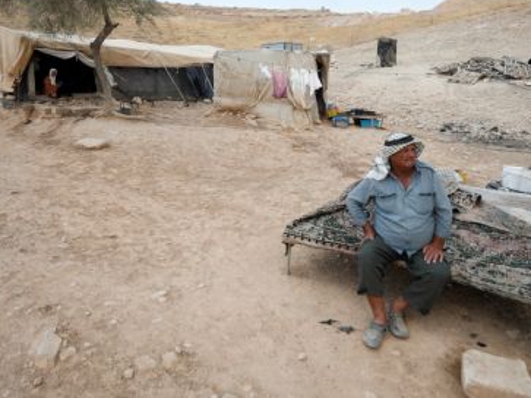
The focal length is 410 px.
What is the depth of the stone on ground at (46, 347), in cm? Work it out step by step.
Edges: (54, 327), (39, 368)
Physical span ~ 28.6 cm
Span in the image = sqrt((54 - 39)**2 + (368 - 327)**2) = 44 px
Distance from the camera = focal length * physical span / span in the image = 410 * 28.6 / 44 = 266.5 cm
